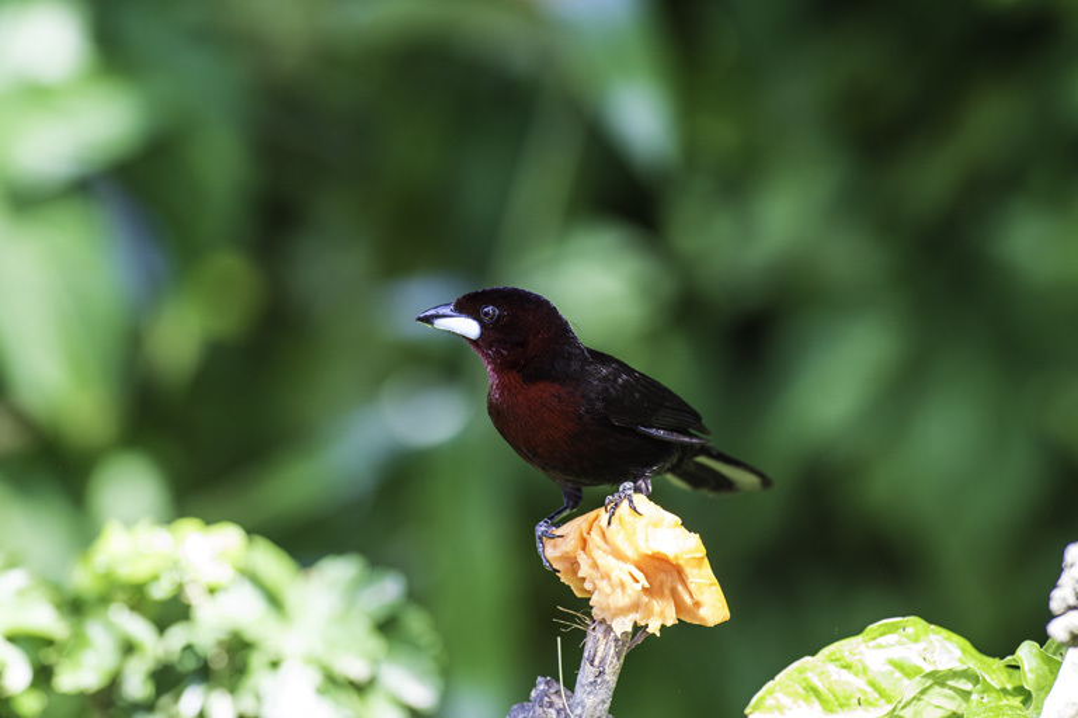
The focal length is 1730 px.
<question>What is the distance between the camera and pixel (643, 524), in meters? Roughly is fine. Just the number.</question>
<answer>0.65</answer>
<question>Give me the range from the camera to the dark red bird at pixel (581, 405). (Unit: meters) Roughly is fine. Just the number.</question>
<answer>0.71</answer>
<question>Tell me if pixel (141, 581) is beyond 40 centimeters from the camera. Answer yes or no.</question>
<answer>Yes</answer>
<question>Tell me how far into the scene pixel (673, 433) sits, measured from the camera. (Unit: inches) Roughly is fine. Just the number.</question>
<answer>29</answer>
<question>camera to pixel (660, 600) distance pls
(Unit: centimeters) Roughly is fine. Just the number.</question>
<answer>64</answer>
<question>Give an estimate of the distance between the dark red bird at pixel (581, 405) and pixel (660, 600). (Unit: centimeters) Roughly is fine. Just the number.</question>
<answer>11</answer>
